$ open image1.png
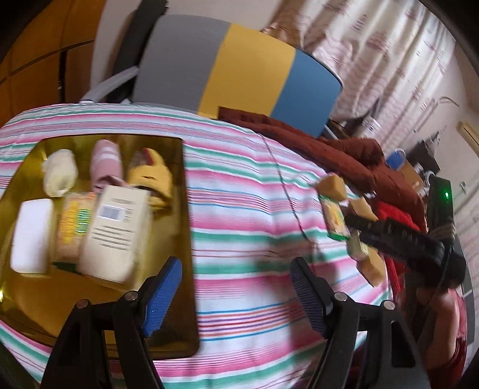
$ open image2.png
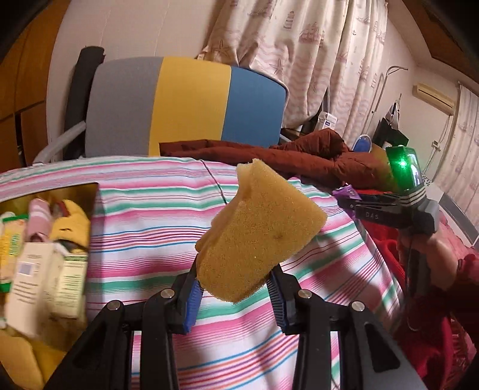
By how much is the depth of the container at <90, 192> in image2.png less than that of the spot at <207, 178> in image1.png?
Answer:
9.1 centimeters
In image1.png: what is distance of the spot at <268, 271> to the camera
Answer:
around 23.3 centimeters
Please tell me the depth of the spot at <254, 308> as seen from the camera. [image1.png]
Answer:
around 19.2 centimeters
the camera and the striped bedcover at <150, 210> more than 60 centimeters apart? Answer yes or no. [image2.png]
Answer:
no
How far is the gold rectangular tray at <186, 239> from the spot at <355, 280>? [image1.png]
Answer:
around 32.1 centimeters
